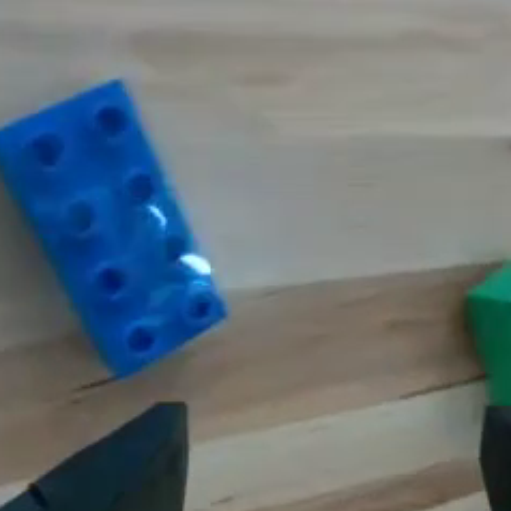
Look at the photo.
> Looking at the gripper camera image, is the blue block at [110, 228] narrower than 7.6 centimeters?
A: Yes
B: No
A
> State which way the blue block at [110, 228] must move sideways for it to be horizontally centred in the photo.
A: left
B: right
B
